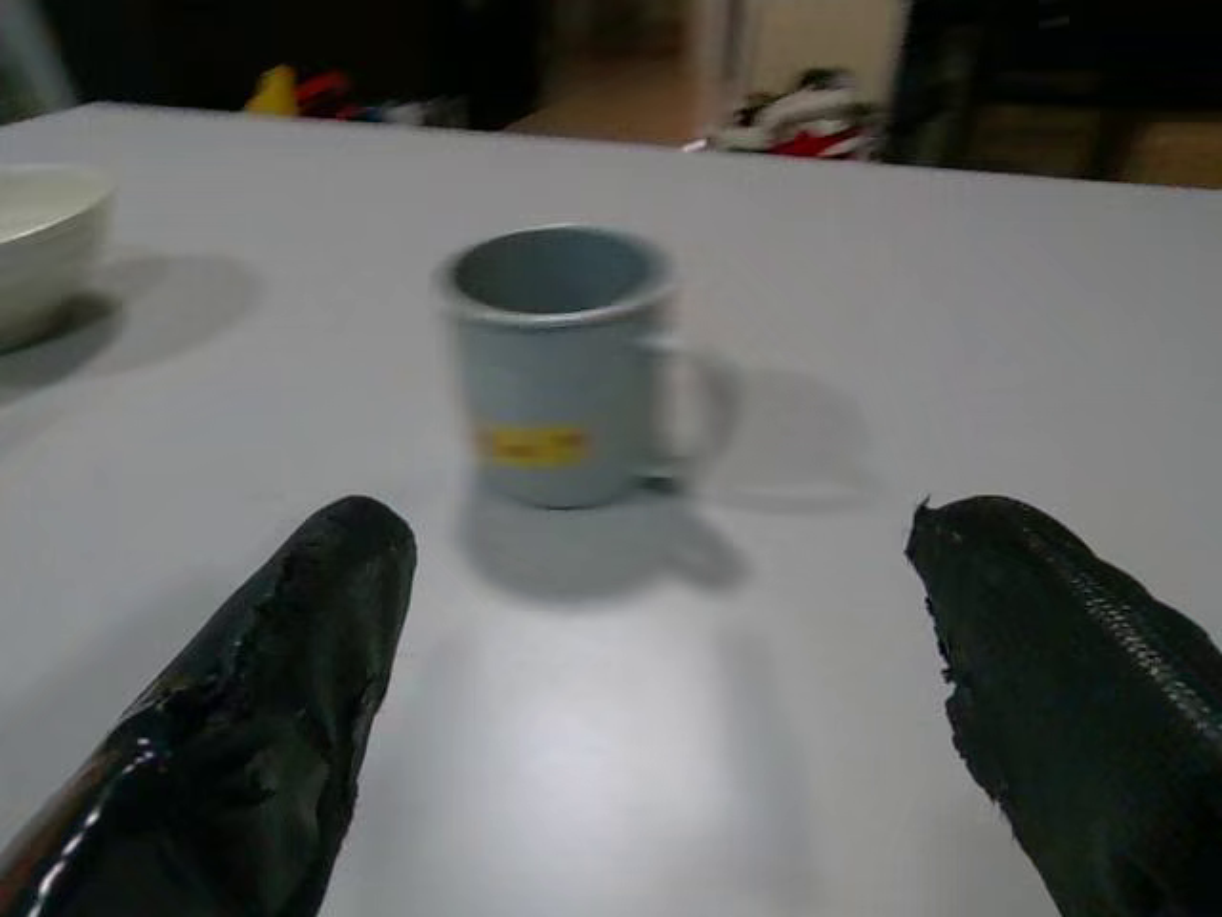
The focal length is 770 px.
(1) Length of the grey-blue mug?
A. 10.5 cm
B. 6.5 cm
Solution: A. 10.5 cm
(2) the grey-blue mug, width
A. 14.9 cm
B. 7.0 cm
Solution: B. 7.0 cm
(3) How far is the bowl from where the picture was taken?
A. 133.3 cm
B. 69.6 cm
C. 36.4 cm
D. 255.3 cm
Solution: C. 36.4 cm
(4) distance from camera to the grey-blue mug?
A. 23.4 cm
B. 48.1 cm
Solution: A. 23.4 cm
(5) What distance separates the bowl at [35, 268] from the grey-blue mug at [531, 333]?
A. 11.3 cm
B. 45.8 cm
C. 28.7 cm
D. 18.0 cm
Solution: C. 28.7 cm
